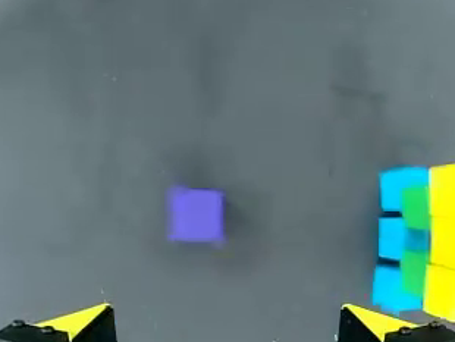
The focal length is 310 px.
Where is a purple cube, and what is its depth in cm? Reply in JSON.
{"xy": [194, 210], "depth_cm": 17.8}
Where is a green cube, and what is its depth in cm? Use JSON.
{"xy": [416, 210], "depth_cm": 18.4}
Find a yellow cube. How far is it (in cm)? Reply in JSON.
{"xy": [452, 181], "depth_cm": 15.1}
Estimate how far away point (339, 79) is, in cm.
22.8
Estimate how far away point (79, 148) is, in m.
0.200
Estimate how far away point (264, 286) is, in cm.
21.1
